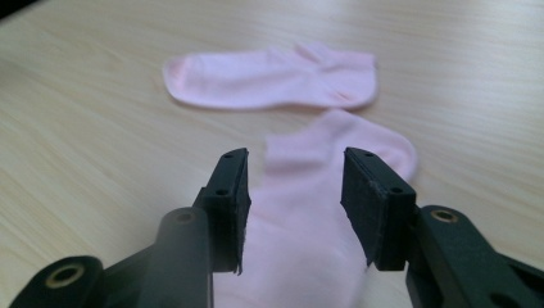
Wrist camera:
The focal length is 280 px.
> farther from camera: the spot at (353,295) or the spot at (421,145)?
spot at (421,145)
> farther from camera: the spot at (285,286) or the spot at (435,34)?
spot at (435,34)
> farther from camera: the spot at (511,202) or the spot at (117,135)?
spot at (117,135)
